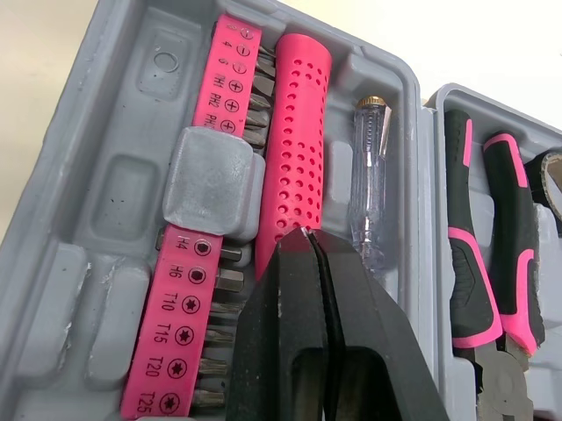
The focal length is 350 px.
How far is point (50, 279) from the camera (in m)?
0.083
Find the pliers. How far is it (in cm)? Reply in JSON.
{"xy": [511, 228], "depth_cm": 14.7}
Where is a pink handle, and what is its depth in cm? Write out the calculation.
Pixel: (294, 132)
Opposite edges: (266, 155), (322, 161)
Size in the image = sqrt((322 - 266)^2 + (161 - 155)^2) = 56 px
True size: about 1.9 cm
Depth = focal length * true size / size in the image = 350 * 1.9 / 56 = 11.9 cm
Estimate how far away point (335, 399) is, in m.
0.062
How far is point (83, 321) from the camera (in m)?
0.085
